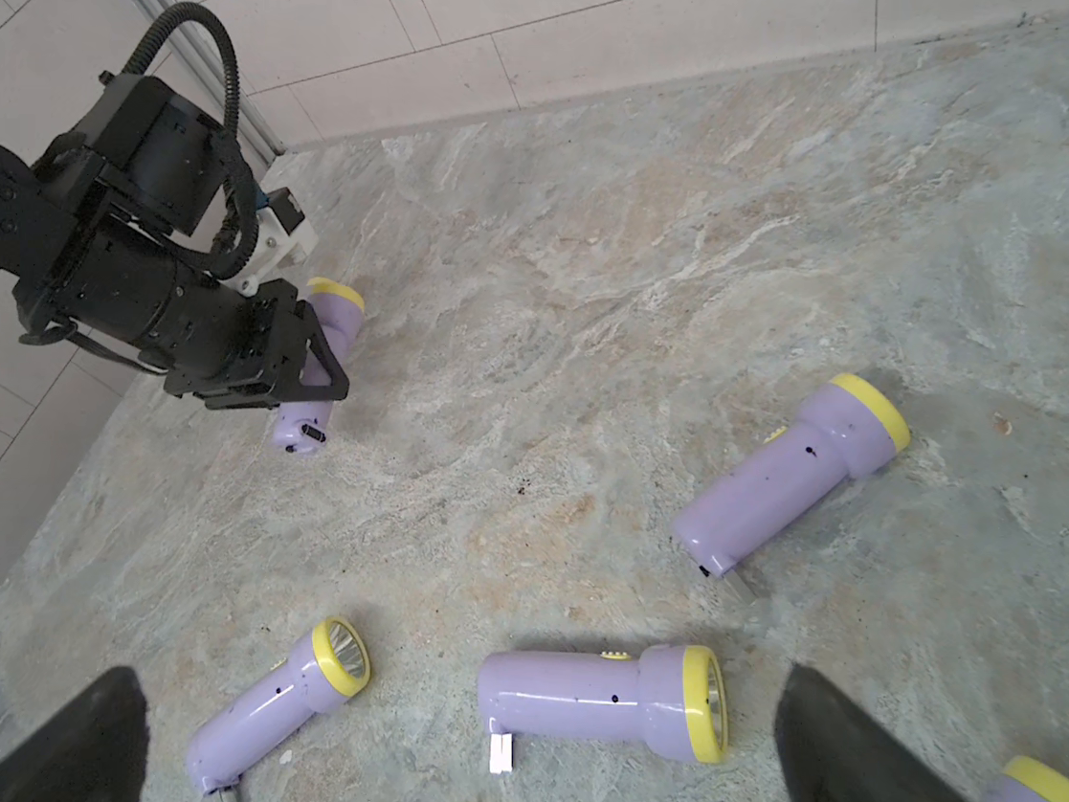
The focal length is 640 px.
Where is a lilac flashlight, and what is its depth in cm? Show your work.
Position in the image: (846, 434)
Edges: (690, 554), (886, 399)
Apparent size = √((886 − 690)² + (554 − 399)²) = 250 px
Physical size ≈ 12.3 cm
Depth = focal length × physical size ÷ apparent size = 640 × 12.3 ÷ 250 = 31.5 cm
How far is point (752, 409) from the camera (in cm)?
40.0
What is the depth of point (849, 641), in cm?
31.3
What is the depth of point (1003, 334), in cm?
35.9
